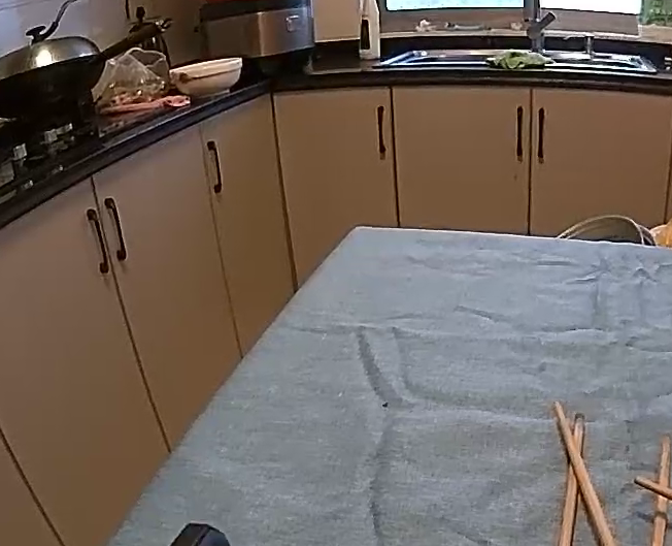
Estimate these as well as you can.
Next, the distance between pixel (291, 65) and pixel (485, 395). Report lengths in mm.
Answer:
They're about 1513 millimeters apart.
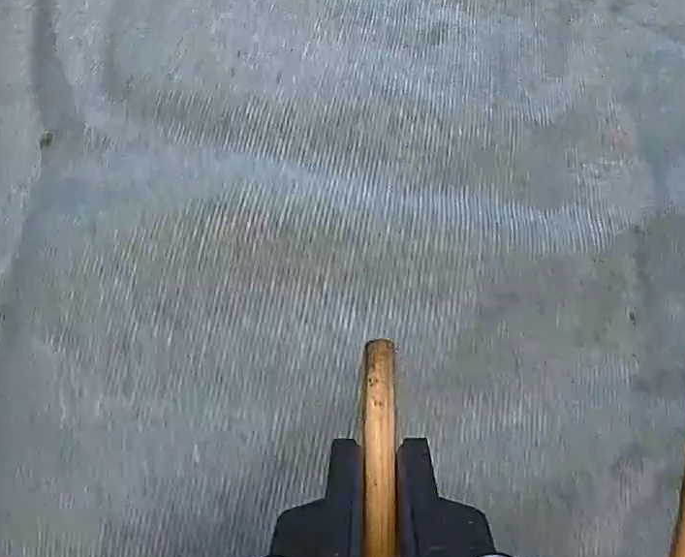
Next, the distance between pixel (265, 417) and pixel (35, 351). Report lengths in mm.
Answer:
They're about 59 millimeters apart.
